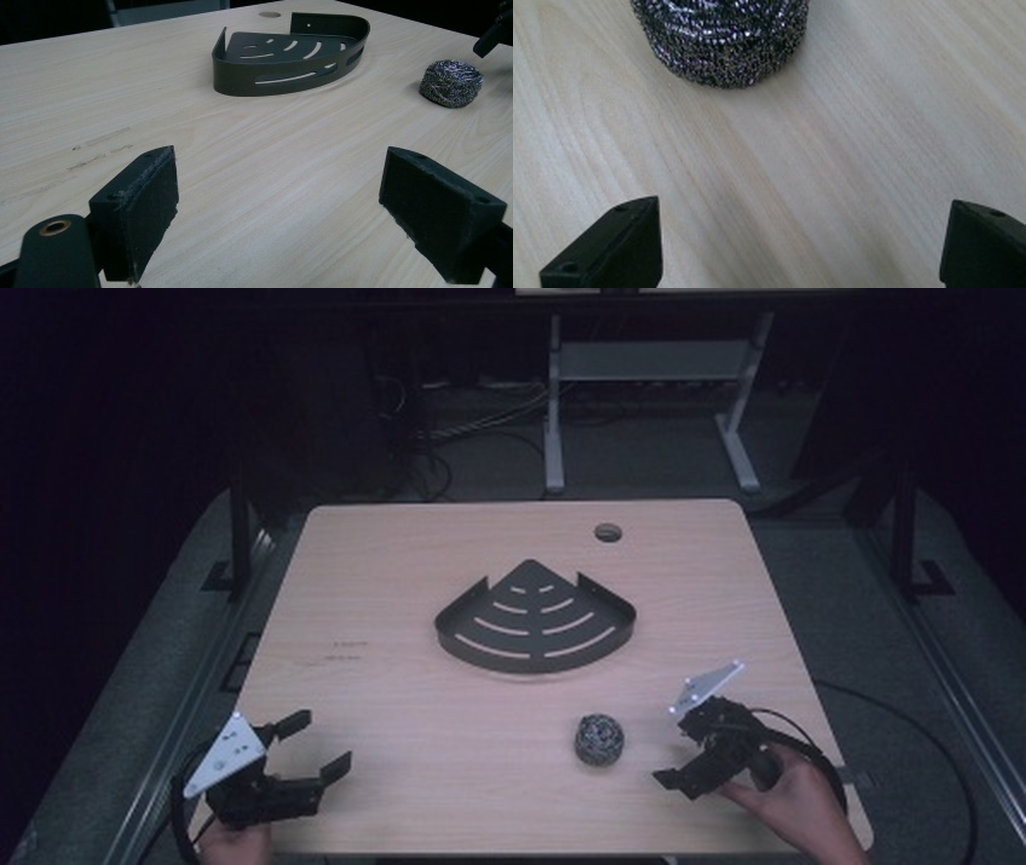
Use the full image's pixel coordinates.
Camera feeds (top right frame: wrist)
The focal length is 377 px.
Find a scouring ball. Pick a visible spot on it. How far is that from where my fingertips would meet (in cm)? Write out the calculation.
Where the fingertips would meet: at (794, 211), depth ~ 11.2 cm
Scouring ball: at (722, 25), depth ~ 10.5 cm
Ahead = object depth - fingertip depth = 10.5 - 11.2 = -0.7 cm
Right of the fingertips ~ -2.1 cm
Down from the fingertips ~ -5.3 cm
Straight-line distance = sqrt(ahead**2 + right**2 + down**2) = sqrt((-0.7)**2 + (-2.1)**2 + (-5.3)**2) = 5.7 cm
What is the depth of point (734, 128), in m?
0.136
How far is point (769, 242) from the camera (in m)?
0.129
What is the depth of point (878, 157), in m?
0.130
